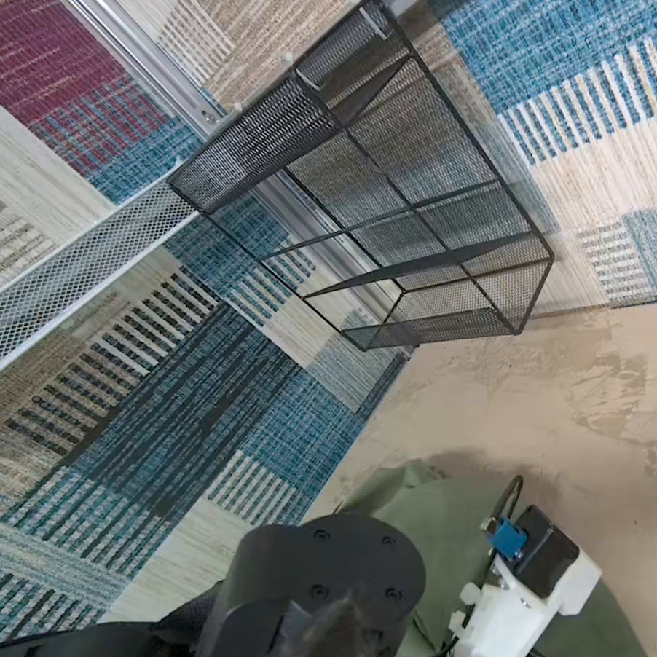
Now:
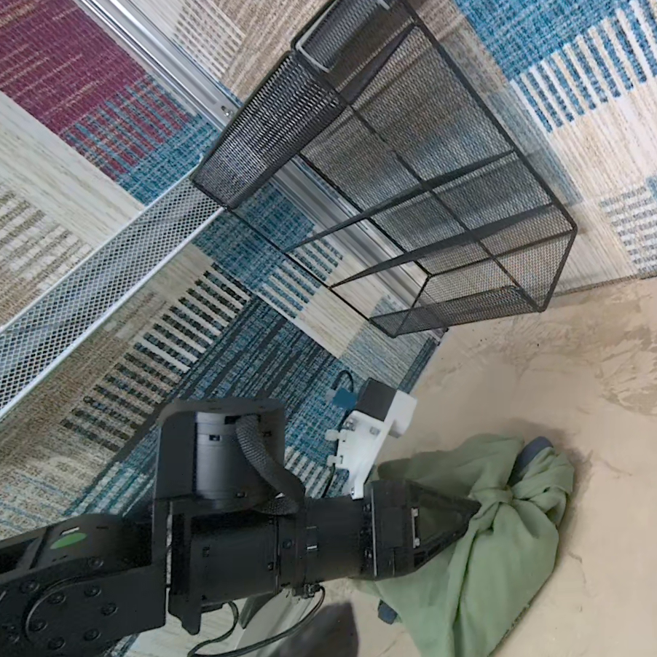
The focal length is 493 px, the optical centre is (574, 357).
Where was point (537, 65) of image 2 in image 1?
[524, 103]
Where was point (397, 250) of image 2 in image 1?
[373, 265]
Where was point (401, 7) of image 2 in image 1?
[397, 38]
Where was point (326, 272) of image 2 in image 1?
[298, 281]
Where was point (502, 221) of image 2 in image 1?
[482, 245]
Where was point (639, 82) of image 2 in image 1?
[620, 128]
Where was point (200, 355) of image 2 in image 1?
[161, 359]
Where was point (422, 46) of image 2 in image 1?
[414, 75]
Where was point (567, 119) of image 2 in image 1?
[550, 155]
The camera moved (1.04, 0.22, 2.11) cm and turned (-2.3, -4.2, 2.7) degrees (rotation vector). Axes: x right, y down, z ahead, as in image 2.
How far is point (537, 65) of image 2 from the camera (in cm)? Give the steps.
In image 1: (524, 103)
Lens distortion: small, but non-square pixels can throw off triangulation
Depth ≈ 47.6 cm
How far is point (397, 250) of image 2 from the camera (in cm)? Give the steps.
In image 1: (373, 265)
Lens distortion: small, but non-square pixels can throw off triangulation
Depth ≈ 76.6 cm
